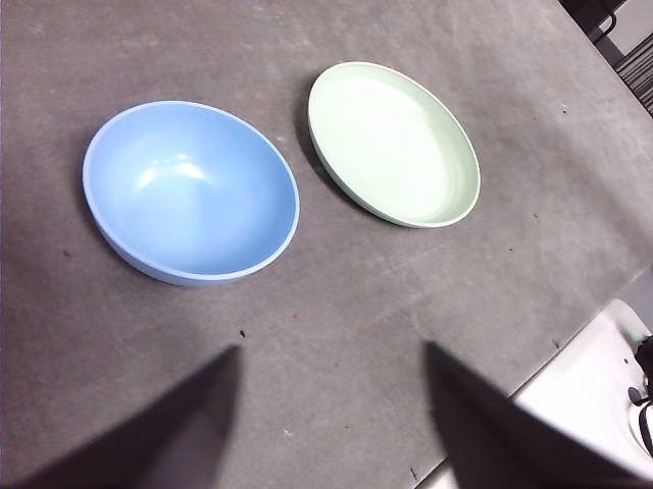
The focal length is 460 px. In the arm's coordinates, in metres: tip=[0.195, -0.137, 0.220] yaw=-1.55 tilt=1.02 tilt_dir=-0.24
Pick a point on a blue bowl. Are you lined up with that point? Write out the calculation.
Blue bowl: pixel (194, 198)
Going straight down, the gripper lands at: (203, 473)
Gap right in the picture ≈ -0.040 m
Gap up in the picture ≈ 0.183 m
Picture right, in the arm's axes = (cos(yaw), sin(yaw)) = (cos(-1.55), sin(-1.55)) = (0.021, -1.000)
Picture up, in the arm's axes = (-sin(yaw), cos(yaw)) = (1.000, 0.021)
Move = gap right * picture right + gap up * picture up = -0.040 * (0.021, -1.000) + 0.183 * (1.000, 0.021) = (0.182, 0.044) m
Goal = tip + move = (0.195, -0.137) + (0.182, 0.044) = (0.377, -0.093) m
Distance to move = sqrt(0.182^2 + 0.044^2) = 0.187 m
Lined up (within 0.02 m)? 0.187 >= 0.02, so no
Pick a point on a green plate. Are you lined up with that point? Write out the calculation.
Green plate: pixel (391, 145)
Going straight down, the gripper lands at: (203, 473)
Gap right in the picture ≈ 0.142 m
Gap up in the picture ≈ 0.320 m
Picture right, in the arm's axes = (cos(yaw), sin(yaw)) = (cos(-1.55), sin(-1.55)) = (0.021, -1.000)
Picture up, in the arm's axes = (-sin(yaw), cos(yaw)) = (1.000, 0.021)
Move = gap right * picture right + gap up * picture up = 0.142 * (0.021, -1.000) + 0.320 * (1.000, 0.021) = (0.323, -0.135) m
Goal = tip + move = (0.195, -0.137) + (0.323, -0.135) = (0.518, -0.272) m
Distance to move = sqrt(0.323^2 + (-0.135)^2) = 0.350 m
Lined up (within 0.02 m)? 0.350 >= 0.02, so no
